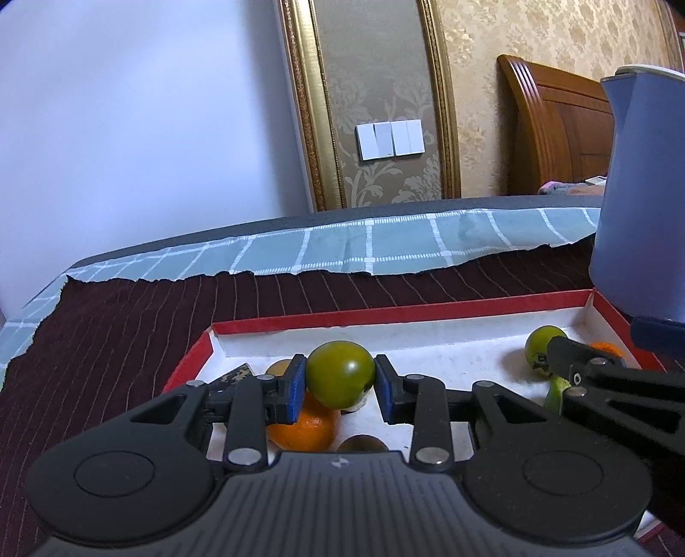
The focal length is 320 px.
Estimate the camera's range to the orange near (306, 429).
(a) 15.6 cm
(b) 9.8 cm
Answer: a
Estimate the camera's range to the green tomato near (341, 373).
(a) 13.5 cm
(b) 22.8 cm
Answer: a
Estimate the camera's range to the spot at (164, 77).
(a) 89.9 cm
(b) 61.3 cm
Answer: b
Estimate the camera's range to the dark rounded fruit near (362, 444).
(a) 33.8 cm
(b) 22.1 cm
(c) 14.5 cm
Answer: c
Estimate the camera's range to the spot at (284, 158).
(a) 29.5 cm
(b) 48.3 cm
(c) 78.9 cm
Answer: c
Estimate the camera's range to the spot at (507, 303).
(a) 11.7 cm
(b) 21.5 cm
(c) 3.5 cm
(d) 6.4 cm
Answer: b
